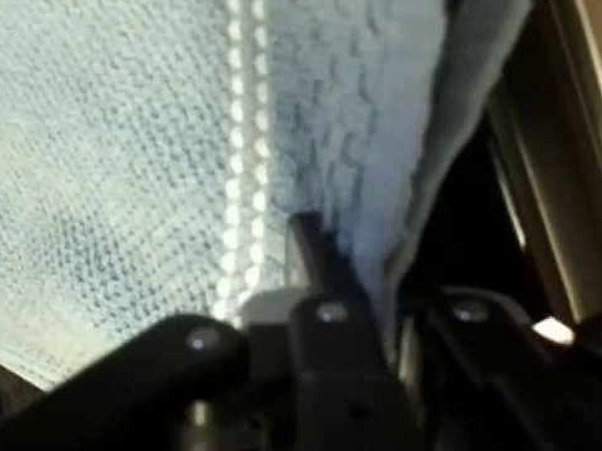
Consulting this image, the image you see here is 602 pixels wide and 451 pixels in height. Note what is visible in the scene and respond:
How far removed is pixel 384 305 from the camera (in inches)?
6.34

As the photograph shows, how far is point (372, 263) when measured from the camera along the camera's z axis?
189 millimetres

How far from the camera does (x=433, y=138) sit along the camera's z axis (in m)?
0.191

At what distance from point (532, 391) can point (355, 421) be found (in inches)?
0.87

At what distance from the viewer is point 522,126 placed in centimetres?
25.5

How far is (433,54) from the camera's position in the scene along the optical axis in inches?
6.95

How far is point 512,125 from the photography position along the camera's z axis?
0.257 m

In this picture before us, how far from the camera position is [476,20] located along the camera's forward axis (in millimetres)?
180

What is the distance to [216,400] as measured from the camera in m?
0.119

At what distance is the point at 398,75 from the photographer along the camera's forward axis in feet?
0.593

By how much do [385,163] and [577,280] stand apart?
0.328 feet

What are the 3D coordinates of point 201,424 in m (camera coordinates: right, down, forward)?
(-0.013, 0.026, 0.118)

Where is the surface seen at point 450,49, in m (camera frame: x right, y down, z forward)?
(0.029, -0.035, 0.183)

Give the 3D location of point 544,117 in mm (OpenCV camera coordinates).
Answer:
(63, -29, 251)
